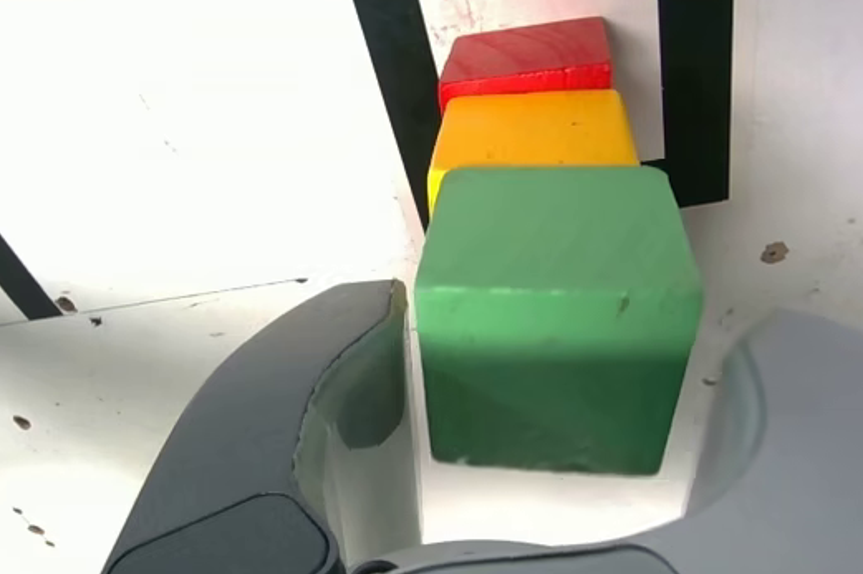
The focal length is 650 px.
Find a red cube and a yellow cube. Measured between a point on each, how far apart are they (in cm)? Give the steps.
Red cube: at (549, 57), depth ≈ 15.3 cm
Yellow cube: at (534, 129), depth ≈ 13.4 cm
Difference in the image plane ≈ 2.5 cm
Depth difference = 15.3 − 13.4 = 1.9 cm
Straight-line distance = √(difference in the image plane² + depth difference²) = √(2.5² + 1.9²) = 3.1 cm
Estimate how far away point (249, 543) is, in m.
0.07
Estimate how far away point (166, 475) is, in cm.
8.0
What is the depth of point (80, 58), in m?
0.20
